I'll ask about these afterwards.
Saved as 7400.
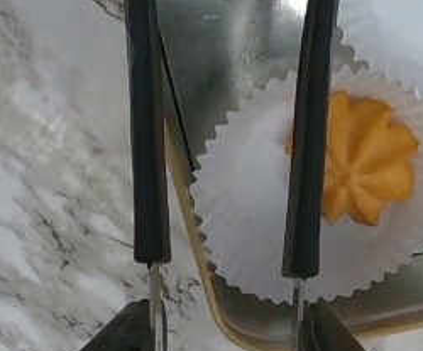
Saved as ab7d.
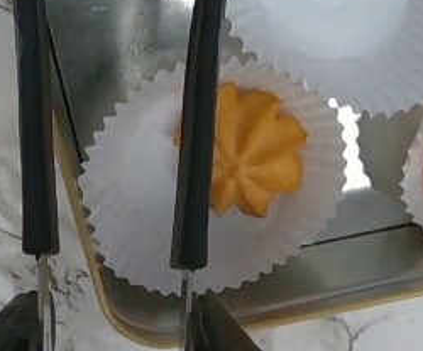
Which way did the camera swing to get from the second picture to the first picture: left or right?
Left.

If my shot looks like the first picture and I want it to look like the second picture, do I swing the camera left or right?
Right.

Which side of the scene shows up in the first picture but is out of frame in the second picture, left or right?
Left.

